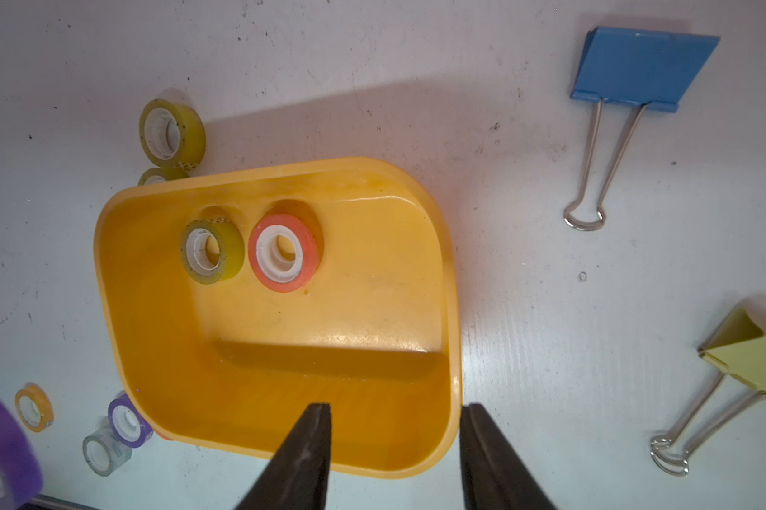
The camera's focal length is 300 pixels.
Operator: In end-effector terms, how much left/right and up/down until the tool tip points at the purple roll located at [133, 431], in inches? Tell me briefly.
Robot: You'd go 11.5 inches left and 8.7 inches down.
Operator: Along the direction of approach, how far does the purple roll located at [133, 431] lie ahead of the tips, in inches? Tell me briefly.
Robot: The purple roll located at [133, 431]: 5.7 inches.
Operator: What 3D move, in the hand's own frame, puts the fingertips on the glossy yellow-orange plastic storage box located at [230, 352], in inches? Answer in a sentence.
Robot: Move the gripper 6.2 inches left, 4.4 inches down and 5.5 inches forward.
